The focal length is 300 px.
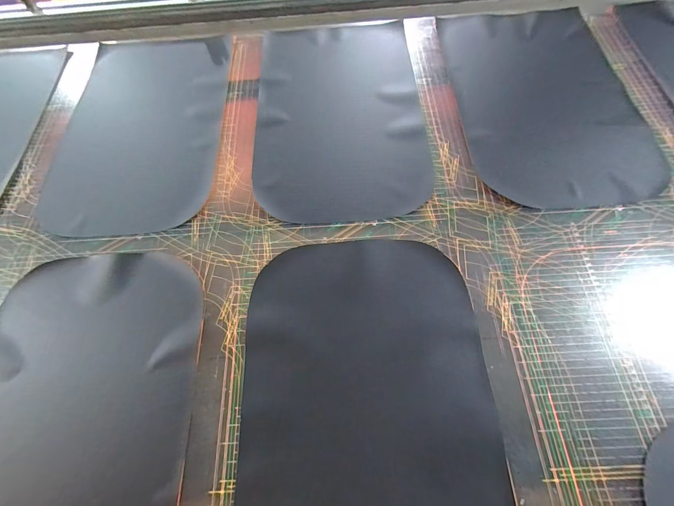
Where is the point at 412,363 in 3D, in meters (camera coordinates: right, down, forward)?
(0.113, 0.164, 0.442)

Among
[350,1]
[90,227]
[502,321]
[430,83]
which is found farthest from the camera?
[350,1]

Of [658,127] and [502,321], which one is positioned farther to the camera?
[658,127]

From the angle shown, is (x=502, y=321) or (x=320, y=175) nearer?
(x=502, y=321)

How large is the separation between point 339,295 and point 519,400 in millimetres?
276

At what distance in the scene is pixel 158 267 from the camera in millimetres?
470

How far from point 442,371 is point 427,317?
0.250ft

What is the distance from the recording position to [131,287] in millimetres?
460

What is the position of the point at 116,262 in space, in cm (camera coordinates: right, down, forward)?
(-35.8, 1.5, 47.8)

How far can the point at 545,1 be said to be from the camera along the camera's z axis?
0.685 m

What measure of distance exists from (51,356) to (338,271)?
1.435 feet

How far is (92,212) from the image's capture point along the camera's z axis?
0.506m

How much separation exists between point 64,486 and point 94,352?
160mm

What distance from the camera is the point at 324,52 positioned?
650 mm

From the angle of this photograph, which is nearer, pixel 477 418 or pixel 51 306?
pixel 477 418

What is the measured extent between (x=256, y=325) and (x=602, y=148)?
0.663m

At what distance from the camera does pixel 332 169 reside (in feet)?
1.790

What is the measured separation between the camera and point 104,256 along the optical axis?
1.588 feet

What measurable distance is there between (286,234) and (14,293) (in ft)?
1.439

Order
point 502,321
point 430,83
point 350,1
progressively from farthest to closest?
point 350,1
point 430,83
point 502,321

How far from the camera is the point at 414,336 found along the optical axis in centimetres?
45.1

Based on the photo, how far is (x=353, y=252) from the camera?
485 mm

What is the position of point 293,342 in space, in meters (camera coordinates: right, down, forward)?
(-0.065, 0.135, 0.446)
